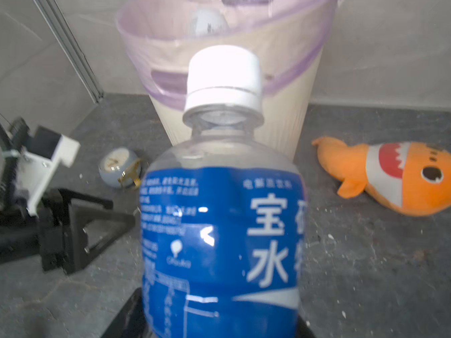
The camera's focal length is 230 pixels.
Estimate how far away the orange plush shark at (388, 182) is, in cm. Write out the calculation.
Physical size ≈ 9.4 cm
Edges: (387, 206), (391, 143)
Size in the image = √((391 - 387)² + (206 - 143)²) = 63 px
Depth = focal length · physical size / size in the image = 230 · 9.4 / 63 = 34.3 cm
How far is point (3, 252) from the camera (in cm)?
23.3
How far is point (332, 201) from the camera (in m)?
0.408
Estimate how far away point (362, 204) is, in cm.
39.5
